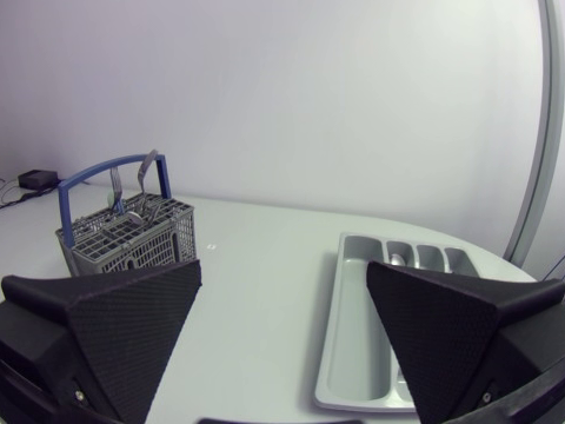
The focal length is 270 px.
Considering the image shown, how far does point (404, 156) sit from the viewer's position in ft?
2.287

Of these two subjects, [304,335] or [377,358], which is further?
[304,335]

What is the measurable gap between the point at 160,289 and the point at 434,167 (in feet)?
2.641

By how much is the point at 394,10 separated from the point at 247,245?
735mm

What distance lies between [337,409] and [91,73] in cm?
116.4

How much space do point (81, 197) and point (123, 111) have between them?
1.110 ft

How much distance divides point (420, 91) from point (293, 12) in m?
0.415

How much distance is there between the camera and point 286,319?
1.251 feet

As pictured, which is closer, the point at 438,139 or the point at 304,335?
the point at 304,335

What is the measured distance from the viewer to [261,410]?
0.781ft

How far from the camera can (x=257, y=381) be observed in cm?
27.6

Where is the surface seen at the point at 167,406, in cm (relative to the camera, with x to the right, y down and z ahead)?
(-12.9, 22.2, 22.2)

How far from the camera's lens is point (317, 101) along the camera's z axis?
679mm

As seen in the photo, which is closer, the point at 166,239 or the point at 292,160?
the point at 166,239

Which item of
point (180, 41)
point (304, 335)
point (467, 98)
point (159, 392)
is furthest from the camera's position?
point (180, 41)

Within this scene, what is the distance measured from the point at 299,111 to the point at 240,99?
17.1cm

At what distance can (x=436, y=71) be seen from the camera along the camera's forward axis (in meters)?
0.584

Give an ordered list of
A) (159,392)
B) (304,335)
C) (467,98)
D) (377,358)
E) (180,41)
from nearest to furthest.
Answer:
(159,392), (377,358), (304,335), (467,98), (180,41)

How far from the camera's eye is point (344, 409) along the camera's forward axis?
0.220 m

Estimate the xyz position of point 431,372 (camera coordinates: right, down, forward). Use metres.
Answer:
(0.041, 0.046, 0.057)

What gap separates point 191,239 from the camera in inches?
17.84

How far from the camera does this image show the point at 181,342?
0.319m

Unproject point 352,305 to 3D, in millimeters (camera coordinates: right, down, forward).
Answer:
(114, 155, 411)
